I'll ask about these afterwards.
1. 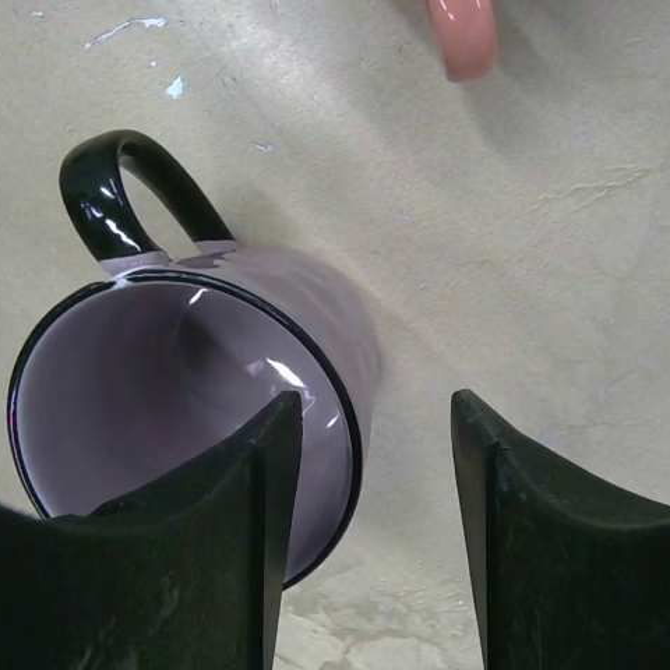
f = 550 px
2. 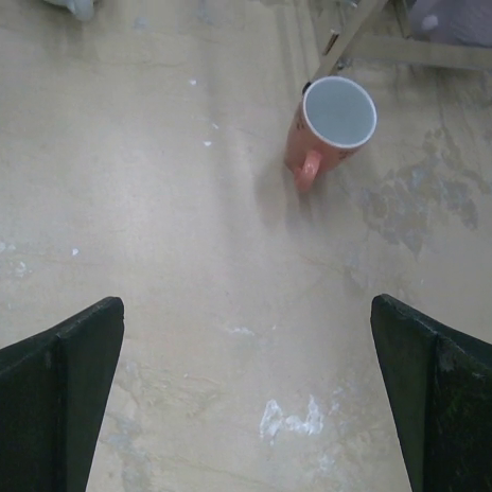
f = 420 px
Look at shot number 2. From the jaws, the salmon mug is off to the right as seen in the photo.
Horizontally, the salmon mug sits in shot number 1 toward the right.
